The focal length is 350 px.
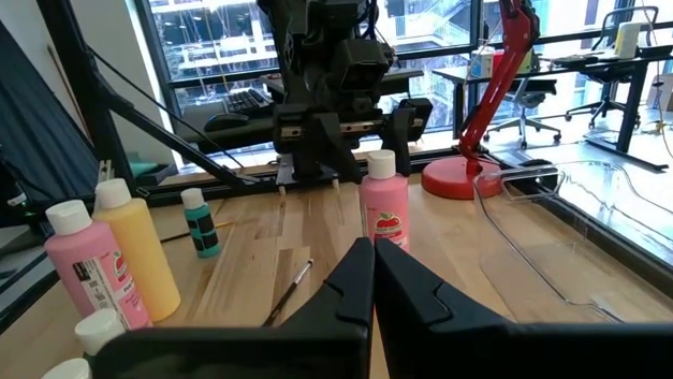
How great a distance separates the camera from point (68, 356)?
362 mm

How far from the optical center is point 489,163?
1.975 feet

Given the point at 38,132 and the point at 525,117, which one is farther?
the point at 525,117

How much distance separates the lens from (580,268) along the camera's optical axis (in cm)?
39.1

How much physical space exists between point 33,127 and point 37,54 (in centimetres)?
85.6

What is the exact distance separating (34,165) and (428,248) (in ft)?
9.696

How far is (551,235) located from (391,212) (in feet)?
0.862

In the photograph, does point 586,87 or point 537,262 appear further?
point 586,87

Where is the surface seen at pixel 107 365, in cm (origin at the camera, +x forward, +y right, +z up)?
(3.5, -2.3, -1.8)

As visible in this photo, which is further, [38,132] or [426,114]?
[38,132]

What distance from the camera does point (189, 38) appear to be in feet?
10.750

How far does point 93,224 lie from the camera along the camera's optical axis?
1.053ft

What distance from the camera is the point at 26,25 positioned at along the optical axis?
9.339 feet

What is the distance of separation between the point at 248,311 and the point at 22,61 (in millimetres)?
3306

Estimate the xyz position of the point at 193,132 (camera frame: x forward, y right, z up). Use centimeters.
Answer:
(95.4, -38.9, 15.5)

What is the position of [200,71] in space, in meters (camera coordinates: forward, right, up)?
(3.385, -1.319, 1.143)

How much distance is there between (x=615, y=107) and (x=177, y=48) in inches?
167.31

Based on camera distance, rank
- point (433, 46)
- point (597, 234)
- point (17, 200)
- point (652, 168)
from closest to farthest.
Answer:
point (597, 234)
point (17, 200)
point (652, 168)
point (433, 46)

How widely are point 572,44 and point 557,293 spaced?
153.32 inches

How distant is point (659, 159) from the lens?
8.374ft

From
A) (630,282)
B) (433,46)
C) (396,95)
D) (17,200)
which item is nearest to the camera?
(630,282)

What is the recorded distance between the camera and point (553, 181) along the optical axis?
540 millimetres

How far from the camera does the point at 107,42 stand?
305.3 cm
